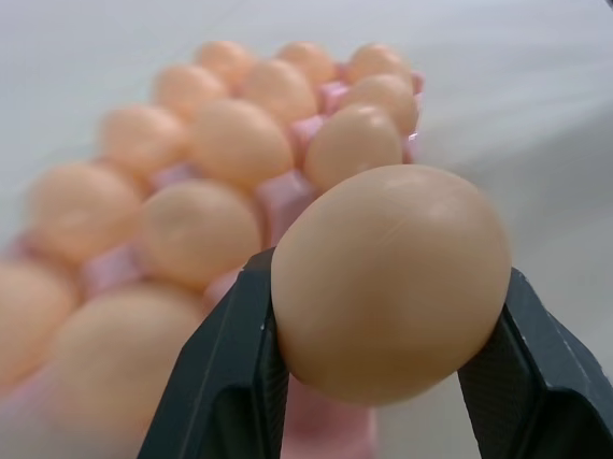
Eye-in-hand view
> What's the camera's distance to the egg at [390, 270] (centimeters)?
approx. 6.5 cm
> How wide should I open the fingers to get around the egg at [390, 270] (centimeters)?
approx. 4.1 cm
